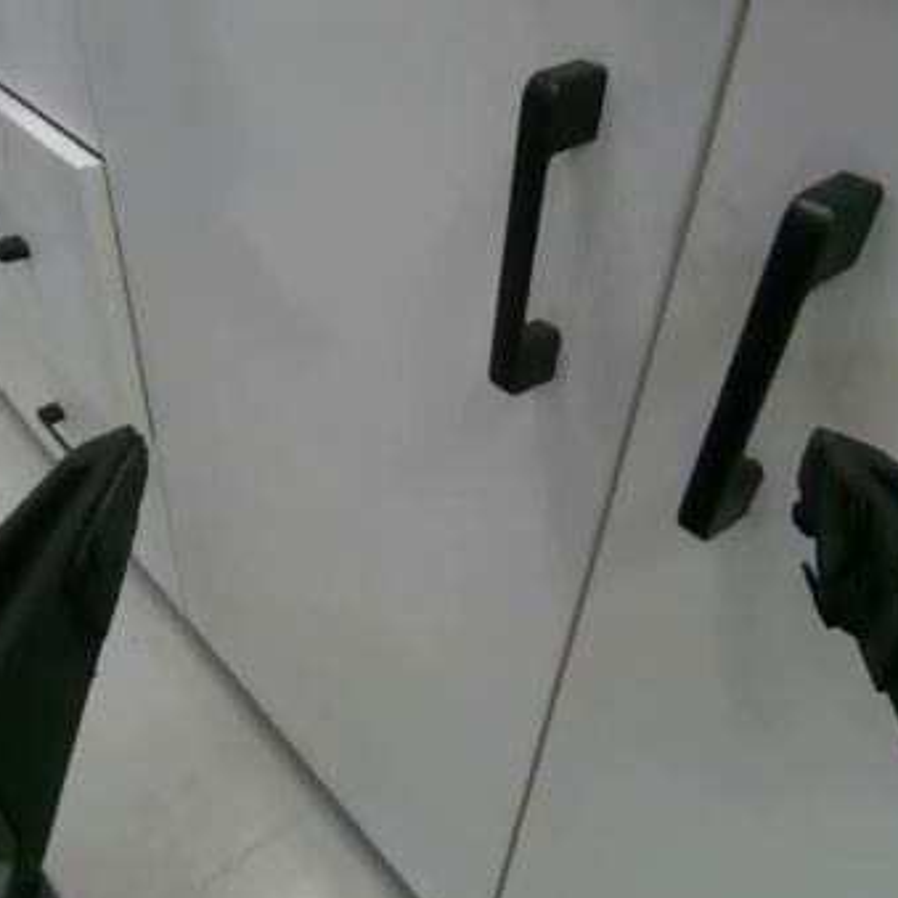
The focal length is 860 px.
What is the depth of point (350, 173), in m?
0.332
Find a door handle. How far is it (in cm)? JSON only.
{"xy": [9, 250], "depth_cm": 65.6}
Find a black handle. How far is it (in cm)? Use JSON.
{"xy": [833, 210], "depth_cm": 17.8}
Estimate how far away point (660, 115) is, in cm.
22.0
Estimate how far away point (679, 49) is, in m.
0.207
